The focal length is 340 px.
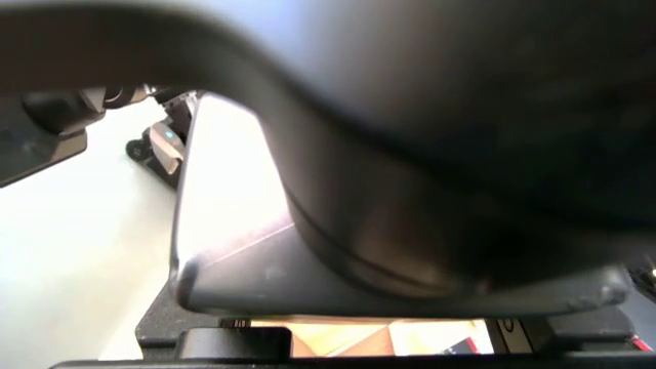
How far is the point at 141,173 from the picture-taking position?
4.020ft

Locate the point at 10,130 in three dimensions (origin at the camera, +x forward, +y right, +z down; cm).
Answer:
(37.4, -36.0, -5.7)

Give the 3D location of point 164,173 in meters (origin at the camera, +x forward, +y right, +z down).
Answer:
(1.266, -0.621, -0.028)

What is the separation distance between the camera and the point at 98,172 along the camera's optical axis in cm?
109.2

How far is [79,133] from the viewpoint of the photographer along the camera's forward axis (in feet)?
1.450

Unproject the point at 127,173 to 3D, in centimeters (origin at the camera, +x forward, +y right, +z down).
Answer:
(117.4, -70.9, -2.6)

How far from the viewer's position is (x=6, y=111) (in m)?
0.371

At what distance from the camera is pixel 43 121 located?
15.61 inches

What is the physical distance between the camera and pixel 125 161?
1.179 m

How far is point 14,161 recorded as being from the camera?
37.9 centimetres

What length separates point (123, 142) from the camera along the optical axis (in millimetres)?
1185

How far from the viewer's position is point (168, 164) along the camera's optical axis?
120.9 centimetres
